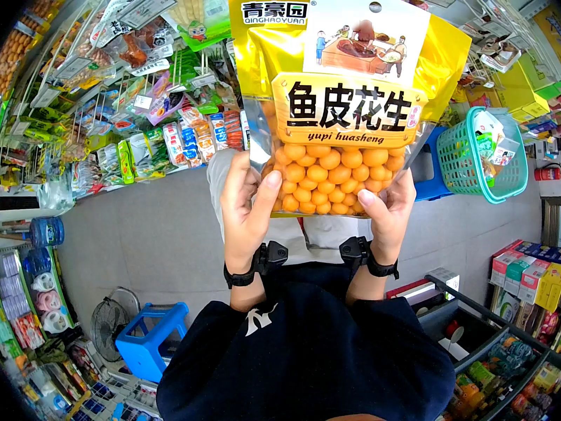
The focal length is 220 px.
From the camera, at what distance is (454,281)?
0.920 meters

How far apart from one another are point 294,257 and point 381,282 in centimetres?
21.5

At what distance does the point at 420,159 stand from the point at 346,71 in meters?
1.201

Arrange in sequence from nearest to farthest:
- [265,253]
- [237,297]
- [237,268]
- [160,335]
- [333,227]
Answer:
[237,268]
[265,253]
[237,297]
[333,227]
[160,335]

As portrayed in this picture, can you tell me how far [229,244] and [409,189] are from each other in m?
0.210

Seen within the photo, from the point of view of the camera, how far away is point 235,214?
8.16 inches

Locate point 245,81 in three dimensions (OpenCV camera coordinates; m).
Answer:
(-0.024, -0.085, 0.124)

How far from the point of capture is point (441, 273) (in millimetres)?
1082

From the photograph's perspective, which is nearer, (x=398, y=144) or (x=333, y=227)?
(x=398, y=144)

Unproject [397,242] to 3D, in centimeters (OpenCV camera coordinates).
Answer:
(14.6, 4.1, 23.9)

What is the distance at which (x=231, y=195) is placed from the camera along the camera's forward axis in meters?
0.197

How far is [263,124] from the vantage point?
0.504ft

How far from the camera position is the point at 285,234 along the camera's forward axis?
0.557 metres

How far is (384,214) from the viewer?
0.189 meters

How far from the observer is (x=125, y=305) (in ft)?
4.019

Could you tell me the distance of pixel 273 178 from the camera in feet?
0.610

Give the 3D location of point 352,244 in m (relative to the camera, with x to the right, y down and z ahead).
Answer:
(0.104, 0.049, 0.299)

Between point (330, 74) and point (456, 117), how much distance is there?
3.883ft

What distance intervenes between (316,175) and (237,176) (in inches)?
2.73

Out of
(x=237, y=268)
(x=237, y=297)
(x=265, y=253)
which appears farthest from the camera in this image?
(x=237, y=297)

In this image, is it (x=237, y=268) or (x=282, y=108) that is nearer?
(x=282, y=108)

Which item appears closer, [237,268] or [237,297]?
[237,268]

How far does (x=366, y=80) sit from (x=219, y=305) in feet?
1.348
